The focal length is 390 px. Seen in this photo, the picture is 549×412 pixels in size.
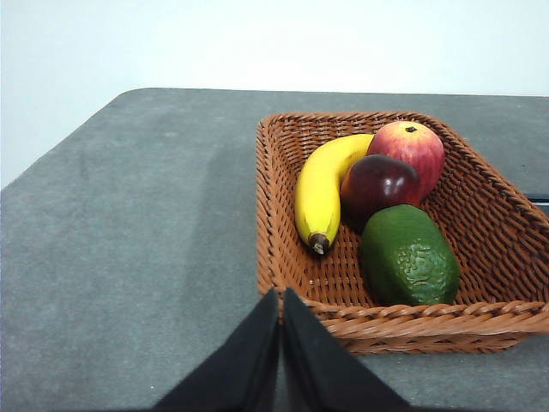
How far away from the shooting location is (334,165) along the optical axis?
35.5 cm

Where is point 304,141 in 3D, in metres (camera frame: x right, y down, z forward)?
(0.025, -0.072, 0.430)

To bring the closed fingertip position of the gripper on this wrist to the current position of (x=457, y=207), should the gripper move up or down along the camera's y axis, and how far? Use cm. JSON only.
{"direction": "up", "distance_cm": 2.9}

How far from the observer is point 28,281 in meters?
0.29

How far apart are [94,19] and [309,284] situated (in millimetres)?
608

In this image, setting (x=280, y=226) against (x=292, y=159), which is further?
(x=292, y=159)

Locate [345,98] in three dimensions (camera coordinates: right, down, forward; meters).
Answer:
(0.114, -0.193, 0.695)

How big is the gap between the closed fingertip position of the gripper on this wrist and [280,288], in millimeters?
79

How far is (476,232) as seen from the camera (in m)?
0.31

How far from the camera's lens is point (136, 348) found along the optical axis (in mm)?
244

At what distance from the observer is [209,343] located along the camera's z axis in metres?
0.25

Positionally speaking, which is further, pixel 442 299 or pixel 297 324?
pixel 442 299

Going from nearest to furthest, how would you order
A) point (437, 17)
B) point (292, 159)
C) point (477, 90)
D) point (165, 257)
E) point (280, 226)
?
point (280, 226)
point (165, 257)
point (292, 159)
point (437, 17)
point (477, 90)

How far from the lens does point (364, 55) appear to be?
2.245 ft

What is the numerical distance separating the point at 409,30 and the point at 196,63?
37.0cm

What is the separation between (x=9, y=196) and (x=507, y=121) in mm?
668

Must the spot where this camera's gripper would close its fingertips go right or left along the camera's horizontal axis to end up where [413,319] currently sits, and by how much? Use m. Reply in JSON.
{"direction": "right", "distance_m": 0.064}

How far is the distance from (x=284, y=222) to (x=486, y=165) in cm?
18.2

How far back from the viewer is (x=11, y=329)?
0.26m

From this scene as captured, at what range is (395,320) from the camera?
0.19 m

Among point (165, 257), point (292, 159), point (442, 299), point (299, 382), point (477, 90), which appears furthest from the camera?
point (477, 90)

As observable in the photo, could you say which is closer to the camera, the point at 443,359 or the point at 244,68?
the point at 443,359

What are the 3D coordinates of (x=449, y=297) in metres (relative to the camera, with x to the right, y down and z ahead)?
(0.102, 0.055, 0.237)

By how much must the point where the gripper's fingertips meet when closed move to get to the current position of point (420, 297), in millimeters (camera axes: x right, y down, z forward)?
(81, 24, 108)

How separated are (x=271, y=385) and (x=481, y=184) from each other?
280 mm

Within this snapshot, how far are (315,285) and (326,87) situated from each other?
0.52 metres

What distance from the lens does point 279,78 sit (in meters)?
0.71
